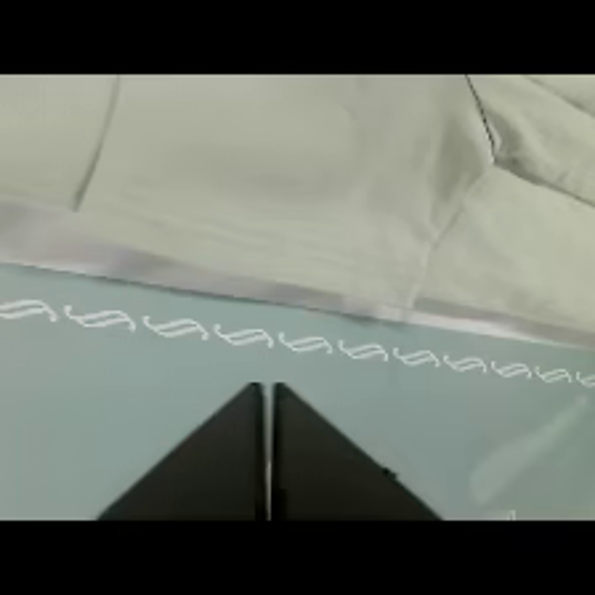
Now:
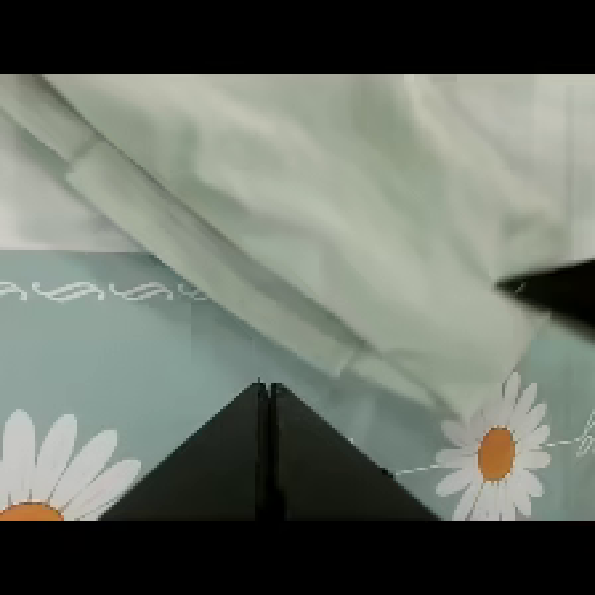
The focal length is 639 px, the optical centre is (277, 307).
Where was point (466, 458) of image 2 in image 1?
out of view
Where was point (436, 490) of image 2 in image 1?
out of view
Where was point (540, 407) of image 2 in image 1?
out of view
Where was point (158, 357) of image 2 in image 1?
[365, 414]
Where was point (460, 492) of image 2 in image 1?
out of view
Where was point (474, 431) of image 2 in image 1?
out of view
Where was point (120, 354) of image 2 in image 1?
[336, 407]
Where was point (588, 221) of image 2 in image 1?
out of view
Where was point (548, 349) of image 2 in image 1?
out of view
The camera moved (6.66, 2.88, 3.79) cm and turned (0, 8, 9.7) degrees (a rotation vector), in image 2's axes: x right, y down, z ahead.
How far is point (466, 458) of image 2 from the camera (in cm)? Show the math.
Same point in image 1: out of view, so can't triangulate
Estimated depth ≈ 42.2 cm
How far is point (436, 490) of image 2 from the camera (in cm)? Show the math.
Same point in image 1: out of view, so can't triangulate
Estimated depth ≈ 40.9 cm
